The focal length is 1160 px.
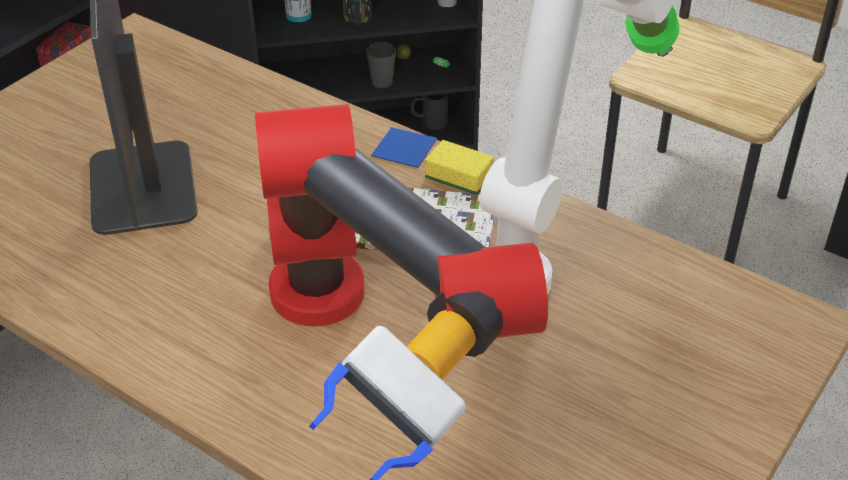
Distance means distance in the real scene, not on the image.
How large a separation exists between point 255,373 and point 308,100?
0.670 m

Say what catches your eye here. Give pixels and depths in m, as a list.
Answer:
- sponge [458,166]: 1.923 m

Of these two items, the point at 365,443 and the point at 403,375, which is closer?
the point at 403,375

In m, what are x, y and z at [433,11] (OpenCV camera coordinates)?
(0.024, -0.583, 2.956)

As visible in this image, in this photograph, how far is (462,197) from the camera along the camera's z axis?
1903 millimetres

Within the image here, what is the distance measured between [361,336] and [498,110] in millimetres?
2046

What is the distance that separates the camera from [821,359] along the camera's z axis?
1.652 m

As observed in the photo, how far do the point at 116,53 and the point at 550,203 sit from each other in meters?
0.697

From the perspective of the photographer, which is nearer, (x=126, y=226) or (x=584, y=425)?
(x=584, y=425)

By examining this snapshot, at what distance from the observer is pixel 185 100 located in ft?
7.009

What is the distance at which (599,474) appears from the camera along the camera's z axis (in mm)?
1503

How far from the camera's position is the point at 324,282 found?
1.686m

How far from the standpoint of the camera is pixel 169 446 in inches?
104.42

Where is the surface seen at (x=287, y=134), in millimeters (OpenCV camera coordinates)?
(-166, -129, 1411)

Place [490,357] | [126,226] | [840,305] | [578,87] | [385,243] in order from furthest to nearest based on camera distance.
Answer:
1. [578,87]
2. [840,305]
3. [126,226]
4. [490,357]
5. [385,243]

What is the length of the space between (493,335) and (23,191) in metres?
0.987

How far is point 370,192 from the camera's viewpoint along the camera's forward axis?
1393mm

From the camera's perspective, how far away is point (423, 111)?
10.770ft
